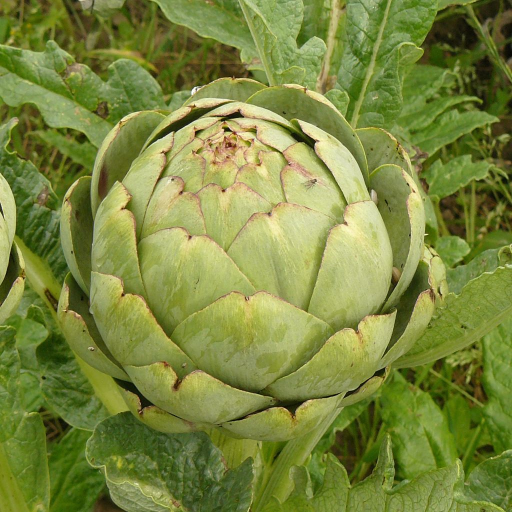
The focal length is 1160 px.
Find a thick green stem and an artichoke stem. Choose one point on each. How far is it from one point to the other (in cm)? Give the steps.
Thick green stem: pixel (51, 298), depth ≈ 43.4 cm
Artichoke stem: pixel (285, 462), depth ≈ 41.8 cm
Difference across the image ≈ 10.5 cm
Depth difference = 43.4 - 41.8 = 1.6 cm
Straight-line distance = √(difference across the image² + depth difference²) = √(10.5² + 1.6²) = 10.6 cm
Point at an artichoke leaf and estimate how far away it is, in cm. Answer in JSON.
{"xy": [250, 339], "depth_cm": 33.9}
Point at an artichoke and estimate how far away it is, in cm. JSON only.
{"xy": [246, 260], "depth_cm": 34.6}
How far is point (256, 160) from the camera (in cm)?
36.2
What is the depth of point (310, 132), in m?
0.369
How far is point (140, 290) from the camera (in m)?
0.352
